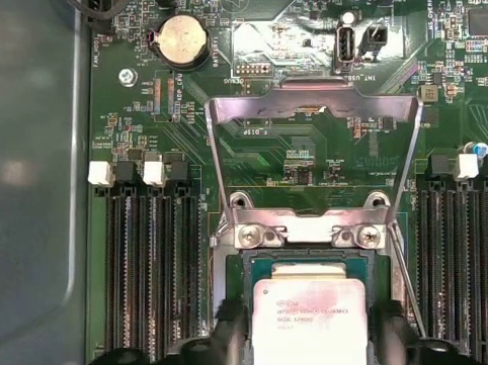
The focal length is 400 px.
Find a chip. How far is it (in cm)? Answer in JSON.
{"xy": [482, 19], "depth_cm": 16.4}
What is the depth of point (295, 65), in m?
0.165
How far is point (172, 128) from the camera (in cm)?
16.5
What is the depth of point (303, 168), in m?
0.163
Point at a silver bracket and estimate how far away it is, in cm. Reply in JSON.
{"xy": [254, 226], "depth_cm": 15.7}
